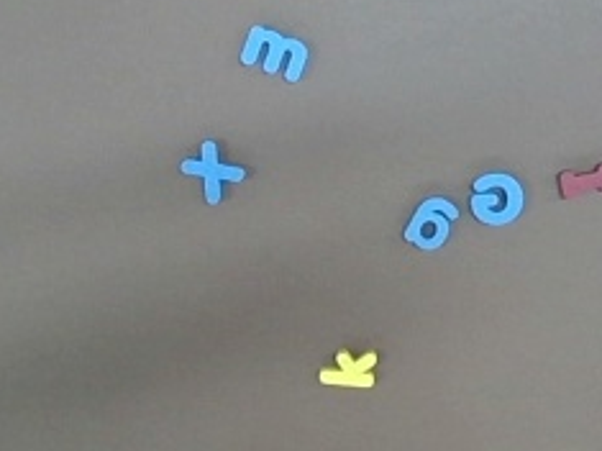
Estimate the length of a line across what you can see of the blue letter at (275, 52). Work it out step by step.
Physical size: about 3.9 cm
Endpoints: (244, 42), (307, 64)
Apparent size = sqrt((307 - 244)^2 + (64 - 42)^2) = 67 px
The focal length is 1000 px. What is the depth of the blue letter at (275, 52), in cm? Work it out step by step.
Distance from the camera = focal length * physical size / apparent size = 1000 * 3.9 / 67 = 58.2 cm
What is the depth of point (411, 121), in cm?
59.6
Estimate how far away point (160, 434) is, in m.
0.61
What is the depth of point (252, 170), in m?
0.60
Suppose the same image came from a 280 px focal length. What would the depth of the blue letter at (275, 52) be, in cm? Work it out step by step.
Distance from the camera = focal length * physical size / apparent size = 280 * 3.9 / 67 = 16.3 cm
